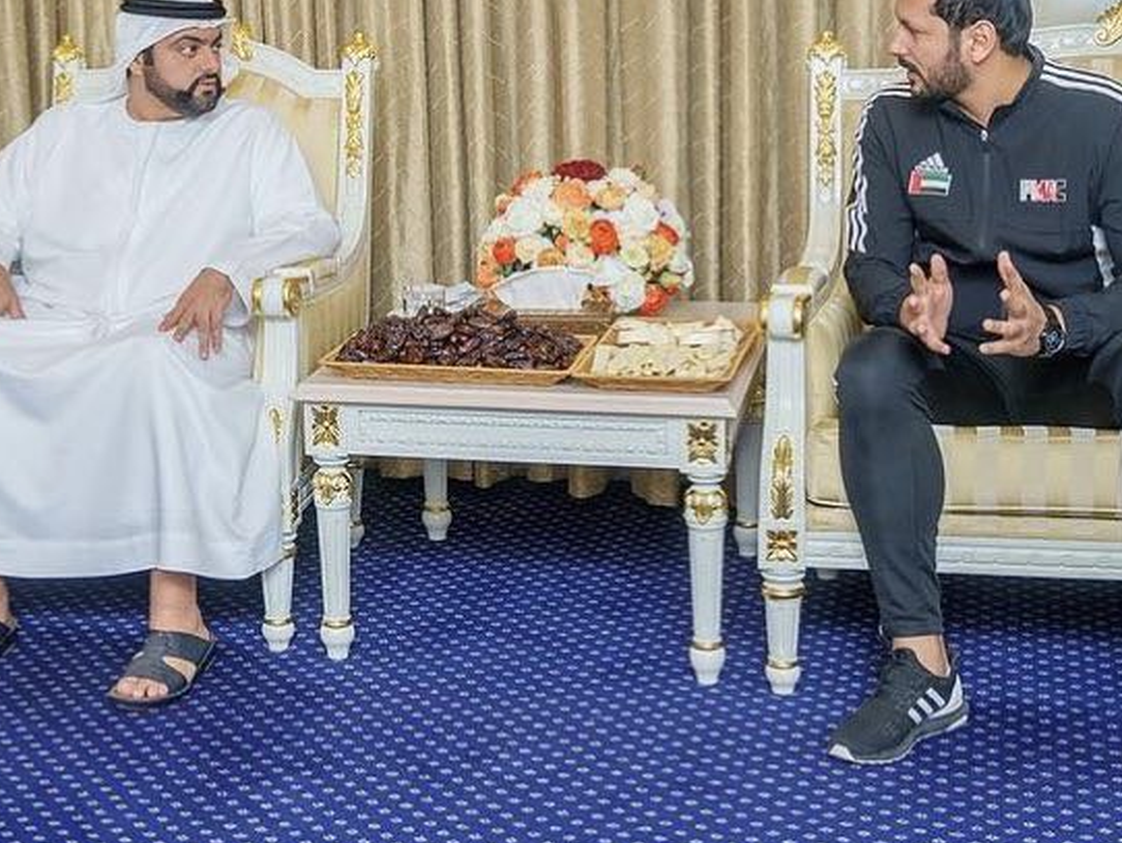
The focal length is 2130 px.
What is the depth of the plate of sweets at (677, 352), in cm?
377.1
